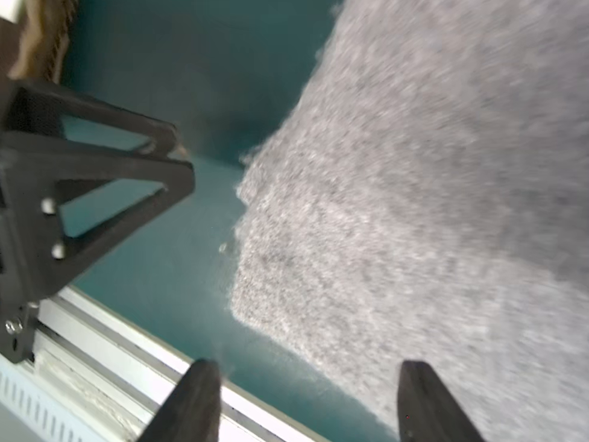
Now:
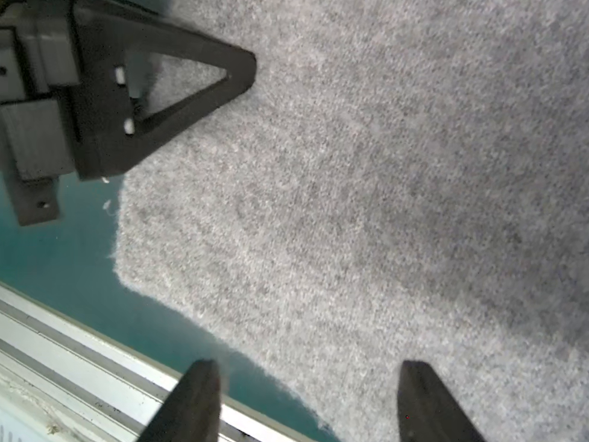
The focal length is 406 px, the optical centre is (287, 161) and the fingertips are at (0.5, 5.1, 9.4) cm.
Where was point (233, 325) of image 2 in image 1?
[351, 376]
